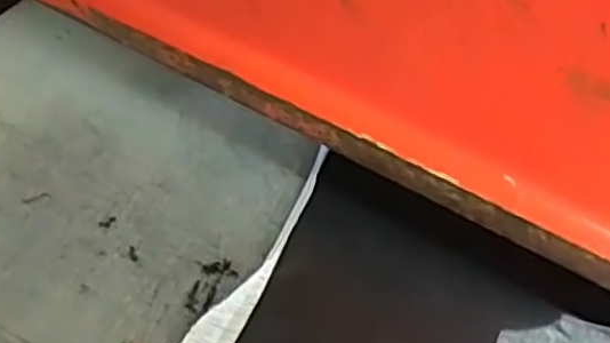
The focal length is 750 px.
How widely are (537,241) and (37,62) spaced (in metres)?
0.380

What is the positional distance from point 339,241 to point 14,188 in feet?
0.736

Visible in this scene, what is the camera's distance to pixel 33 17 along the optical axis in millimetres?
591

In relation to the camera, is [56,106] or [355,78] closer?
[355,78]

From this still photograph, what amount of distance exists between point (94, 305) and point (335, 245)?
0.546 ft

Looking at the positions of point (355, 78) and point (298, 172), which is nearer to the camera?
point (355, 78)

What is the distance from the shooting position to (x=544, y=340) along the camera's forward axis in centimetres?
49.2

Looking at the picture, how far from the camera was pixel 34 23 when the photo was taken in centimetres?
58.8

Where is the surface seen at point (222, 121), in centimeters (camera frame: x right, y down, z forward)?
(-6.3, -3.8, 56.0)

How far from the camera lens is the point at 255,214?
512 millimetres

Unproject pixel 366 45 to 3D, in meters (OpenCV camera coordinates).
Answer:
(0.036, -0.076, 0.458)

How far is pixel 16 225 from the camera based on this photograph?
46.9 cm

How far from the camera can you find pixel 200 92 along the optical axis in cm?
57.0

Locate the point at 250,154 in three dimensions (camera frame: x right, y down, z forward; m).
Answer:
(-0.041, -0.012, 0.546)

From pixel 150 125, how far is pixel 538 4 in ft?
0.922

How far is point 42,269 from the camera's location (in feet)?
1.496

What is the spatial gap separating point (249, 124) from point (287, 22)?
0.364ft

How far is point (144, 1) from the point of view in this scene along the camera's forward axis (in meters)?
0.518

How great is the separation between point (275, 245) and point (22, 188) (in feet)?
0.576

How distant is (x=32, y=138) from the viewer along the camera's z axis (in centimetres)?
51.8
